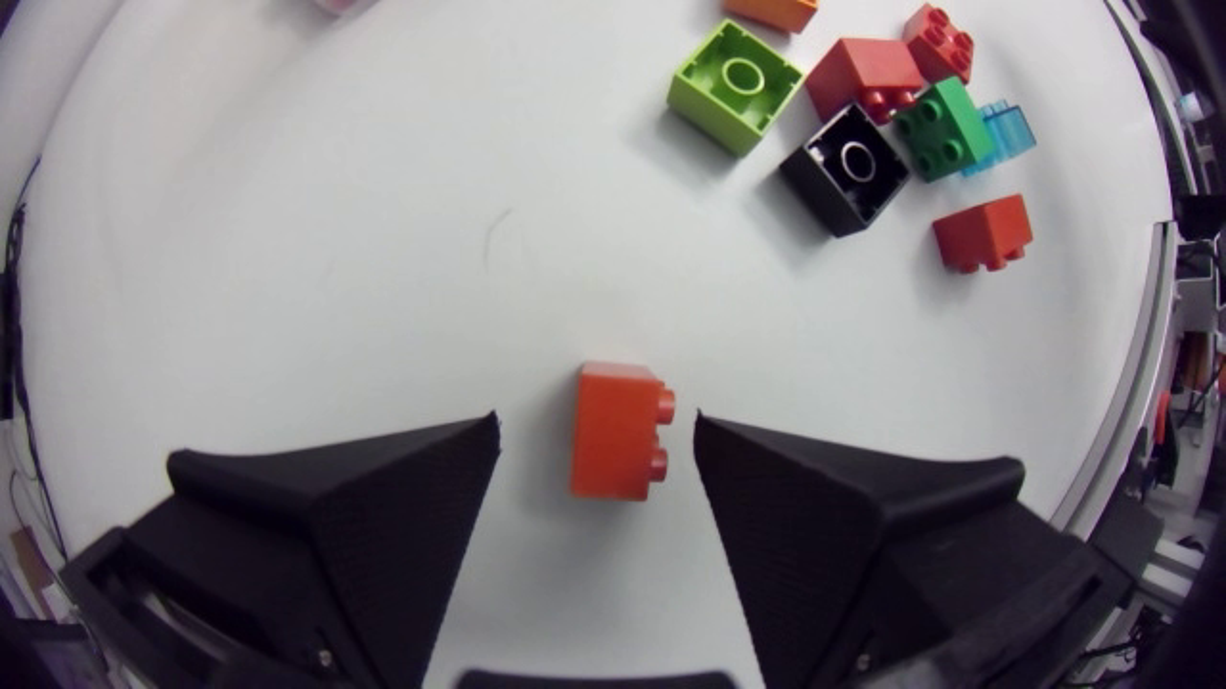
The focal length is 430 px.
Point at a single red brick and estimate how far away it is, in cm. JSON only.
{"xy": [625, 410], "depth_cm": 10.0}
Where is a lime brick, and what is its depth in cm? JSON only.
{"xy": [740, 77], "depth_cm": 11.8}
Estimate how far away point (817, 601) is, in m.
0.048
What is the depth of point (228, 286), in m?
0.134
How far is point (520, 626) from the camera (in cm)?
13.2
